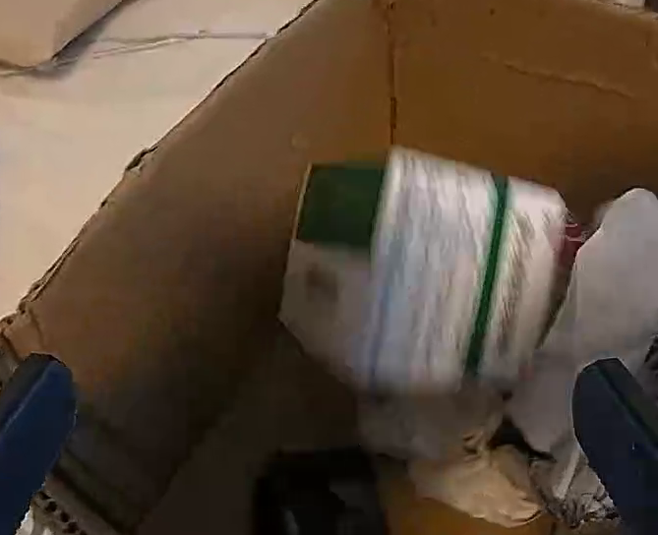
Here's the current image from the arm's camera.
Order the spot at pixel <365, 270> and the spot at pixel <87, 121> by distance to the camera: which is closest? -> The spot at pixel <365, 270>
How far does the spot at pixel <79, 6> sit from the spot at pixel <161, 265>? -> 0.413 m
Measure how far the spot at pixel <70, 319> and the spot at pixel <87, 121> are from each other. -> 0.340 m
Estimate depth: the spot at pixel <70, 319>. -> 0.178 m
Farther one, the spot at pixel <161, 265> or the spot at pixel <226, 0>? -> The spot at pixel <226, 0>
